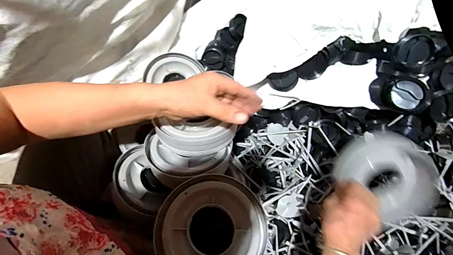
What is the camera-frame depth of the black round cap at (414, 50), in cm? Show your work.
Edge pixels: (392, 50), (435, 50)
Real size parallel to the image plane ≈ 9.0 cm
Size in the image = 435 - 392 = 43 px
Focal length ≈ 240 px
Distance = focal length × real size / size in the image = 240 × 9.0 / 43 = 50.2 cm
